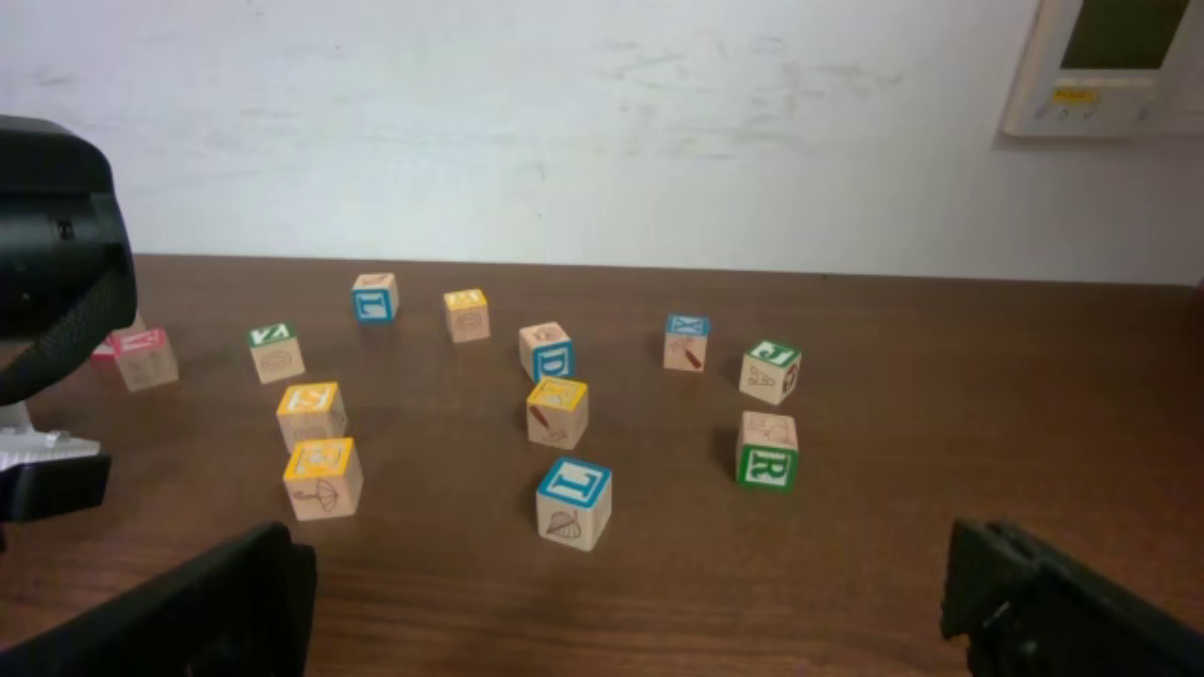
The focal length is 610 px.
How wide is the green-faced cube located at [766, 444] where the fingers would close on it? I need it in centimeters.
It measures about 3.1 centimeters.
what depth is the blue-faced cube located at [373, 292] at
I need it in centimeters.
The depth is 51.1 centimeters.
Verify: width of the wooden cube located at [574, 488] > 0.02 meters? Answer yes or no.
Yes
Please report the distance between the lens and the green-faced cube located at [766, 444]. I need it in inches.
About 13.4 inches from the camera.
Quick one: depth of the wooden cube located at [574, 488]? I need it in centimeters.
It's about 30.7 centimeters away.
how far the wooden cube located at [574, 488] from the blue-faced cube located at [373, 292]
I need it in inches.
Close to 11.5 inches.
